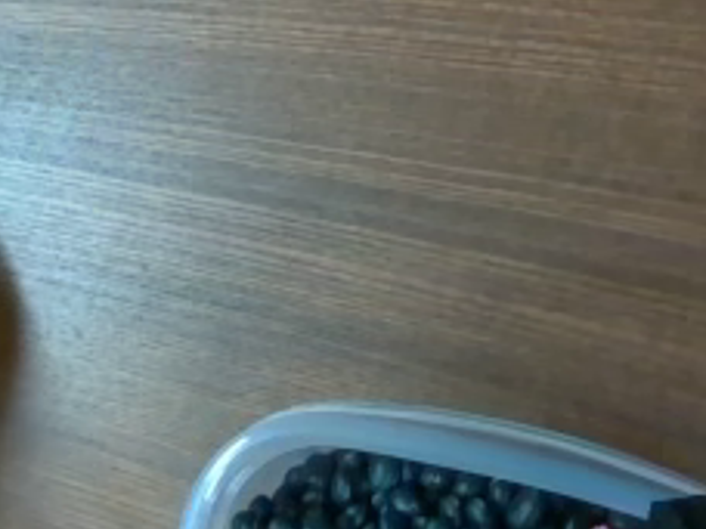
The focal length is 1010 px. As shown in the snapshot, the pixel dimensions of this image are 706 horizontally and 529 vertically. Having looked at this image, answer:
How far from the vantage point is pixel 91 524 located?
1.197ft

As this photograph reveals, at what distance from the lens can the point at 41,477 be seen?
37.2 cm

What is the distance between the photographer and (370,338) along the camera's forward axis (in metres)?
0.341

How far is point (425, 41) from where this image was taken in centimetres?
34.3

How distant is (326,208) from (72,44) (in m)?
0.126

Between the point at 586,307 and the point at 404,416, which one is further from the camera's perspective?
the point at 586,307

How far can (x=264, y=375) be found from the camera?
0.351m

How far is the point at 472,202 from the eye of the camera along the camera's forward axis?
0.335 m

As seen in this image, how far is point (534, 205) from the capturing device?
330 millimetres

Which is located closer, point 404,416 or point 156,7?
point 404,416

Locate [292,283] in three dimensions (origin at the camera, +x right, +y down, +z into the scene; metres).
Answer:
(-0.022, 0.006, 0.350)

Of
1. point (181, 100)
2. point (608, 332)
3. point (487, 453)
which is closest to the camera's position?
point (487, 453)

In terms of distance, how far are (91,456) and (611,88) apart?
22.0 centimetres

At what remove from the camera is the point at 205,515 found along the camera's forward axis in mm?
276

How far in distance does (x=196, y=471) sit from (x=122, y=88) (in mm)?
145

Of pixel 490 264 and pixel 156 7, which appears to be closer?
pixel 490 264

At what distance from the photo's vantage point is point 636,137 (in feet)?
1.060

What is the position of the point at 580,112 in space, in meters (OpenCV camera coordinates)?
(0.070, -0.048, 0.328)

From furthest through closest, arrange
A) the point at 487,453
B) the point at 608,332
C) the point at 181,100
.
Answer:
the point at 181,100 > the point at 608,332 > the point at 487,453

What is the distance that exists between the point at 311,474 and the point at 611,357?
0.099 meters

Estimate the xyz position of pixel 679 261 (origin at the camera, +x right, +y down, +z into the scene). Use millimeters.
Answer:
(94, -2, 317)

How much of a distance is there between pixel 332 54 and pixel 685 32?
0.112m

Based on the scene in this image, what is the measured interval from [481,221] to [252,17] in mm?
112
